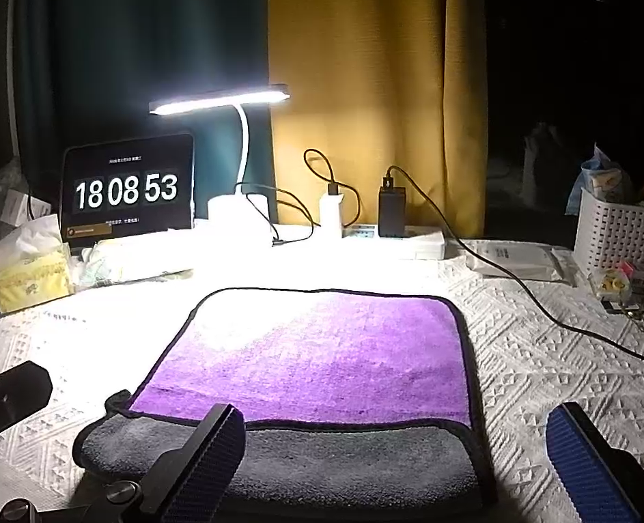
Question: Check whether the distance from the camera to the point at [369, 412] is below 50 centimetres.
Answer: Yes

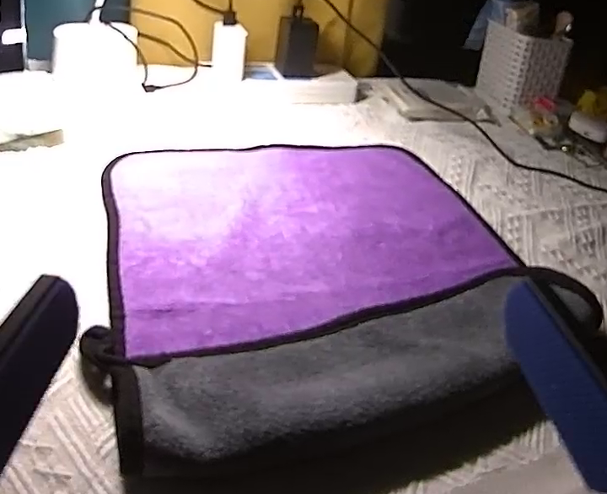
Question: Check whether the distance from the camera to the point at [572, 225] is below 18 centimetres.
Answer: No

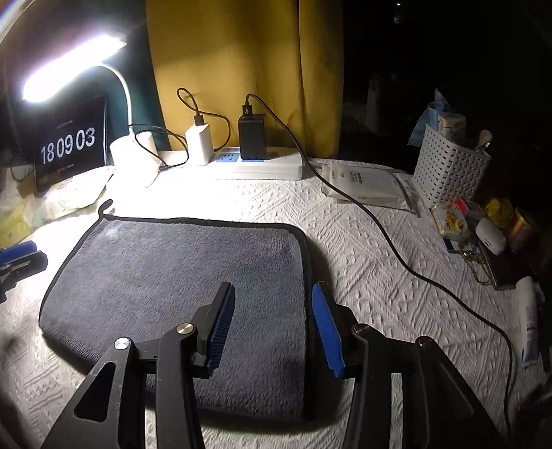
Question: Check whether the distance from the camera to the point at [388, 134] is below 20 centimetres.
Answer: No

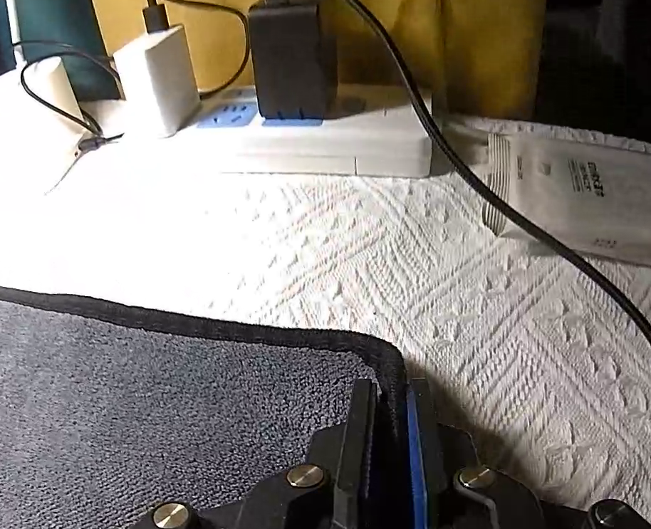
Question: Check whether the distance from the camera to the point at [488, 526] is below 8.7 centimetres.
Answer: Yes

